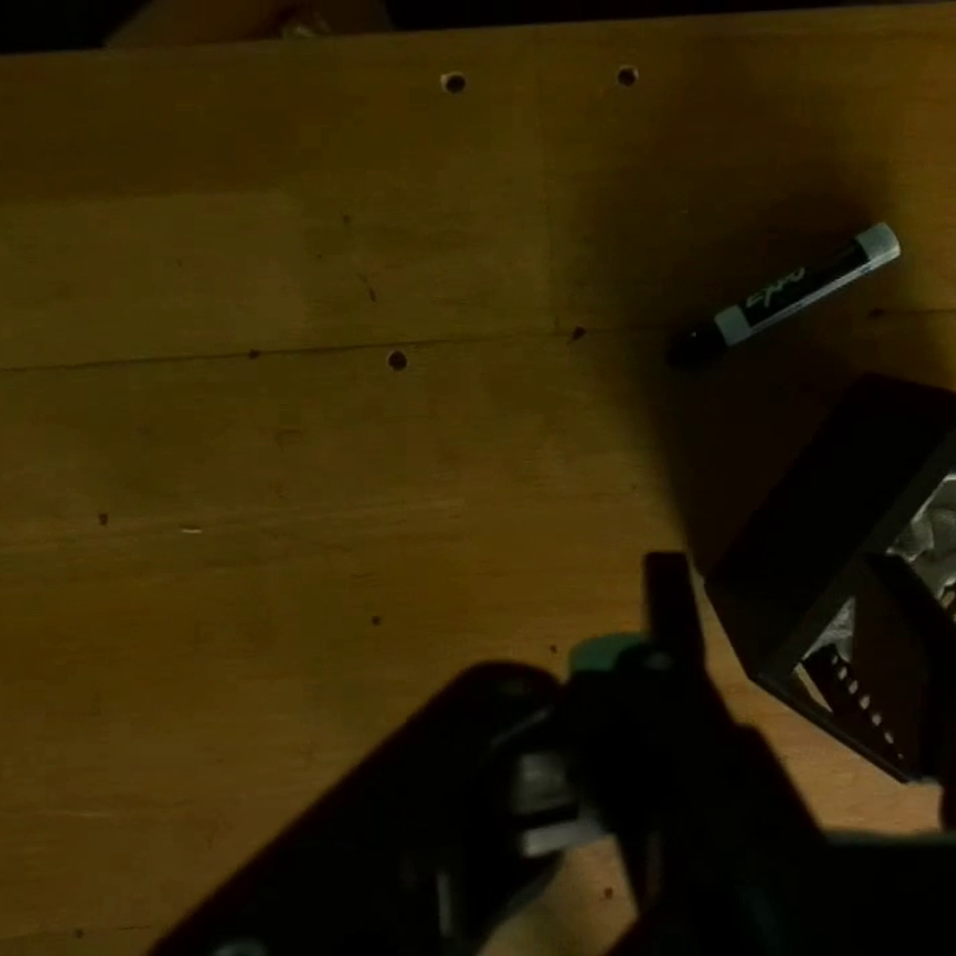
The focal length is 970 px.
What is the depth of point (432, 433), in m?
0.48
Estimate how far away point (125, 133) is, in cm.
45.4
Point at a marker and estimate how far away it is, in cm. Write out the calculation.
Location: (801, 287)
Edges: (668, 360), (895, 236)
Apparent size = √((895 − 668)² + (360 − 236)²) = 259 px
True size ≈ 12.1 cm
Depth = focal length × true size ÷ apparent size = 970 × 12.1 ÷ 259 = 45.3 cm
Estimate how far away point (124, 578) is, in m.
0.49
